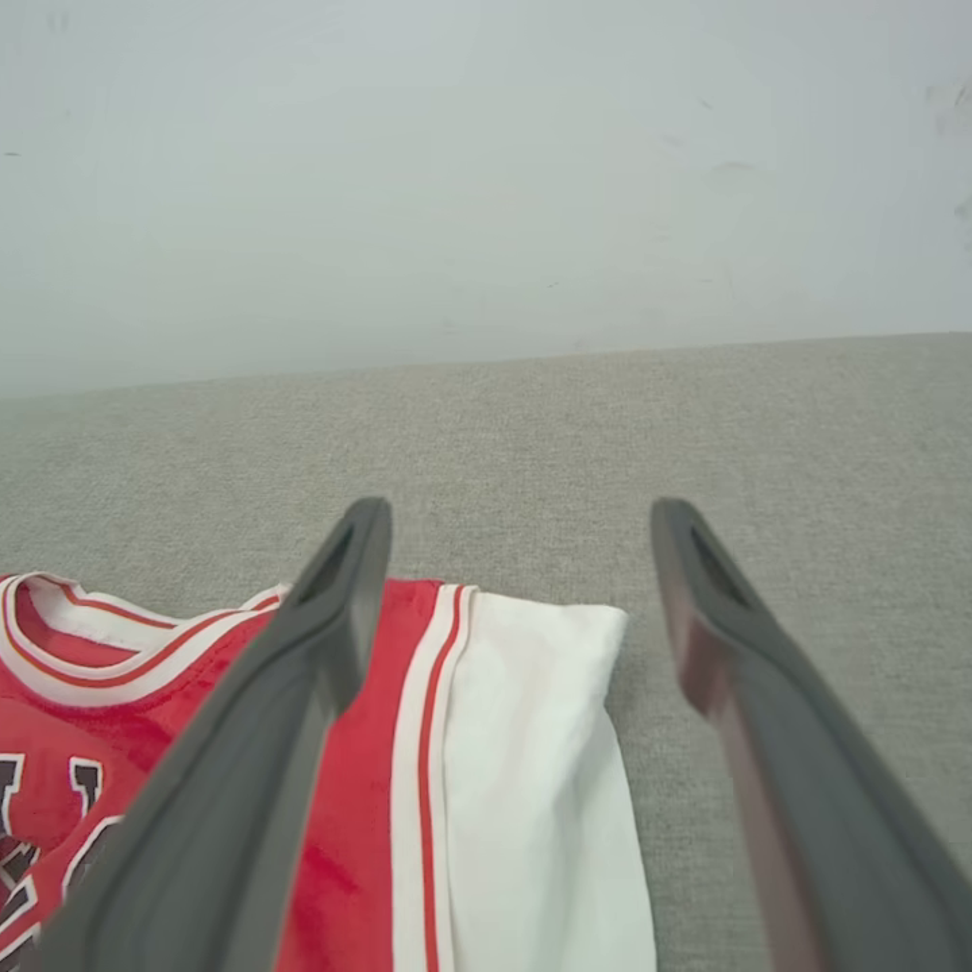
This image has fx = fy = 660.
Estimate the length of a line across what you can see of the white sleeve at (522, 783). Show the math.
Actual size ≈ 5.9 cm
Opposite edges: (444, 788), (625, 778)
Size in the image = √((625 - 444)² + (788 - 778)²) = 181 px
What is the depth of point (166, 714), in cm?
23.3
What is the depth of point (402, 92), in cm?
53.6
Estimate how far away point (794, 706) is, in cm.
7.2
